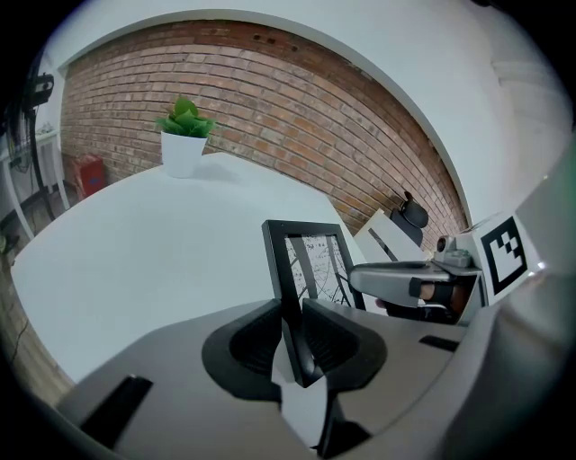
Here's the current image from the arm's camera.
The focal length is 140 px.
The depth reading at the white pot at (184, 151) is 9 in.
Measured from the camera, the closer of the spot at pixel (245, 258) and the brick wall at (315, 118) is the spot at pixel (245, 258).
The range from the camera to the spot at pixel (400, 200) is 31 in.
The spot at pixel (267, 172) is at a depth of 24 in.
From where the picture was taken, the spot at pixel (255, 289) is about 6 in away.
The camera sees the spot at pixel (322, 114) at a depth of 20 in.
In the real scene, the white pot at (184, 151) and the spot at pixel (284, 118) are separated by 20 in, point to point.
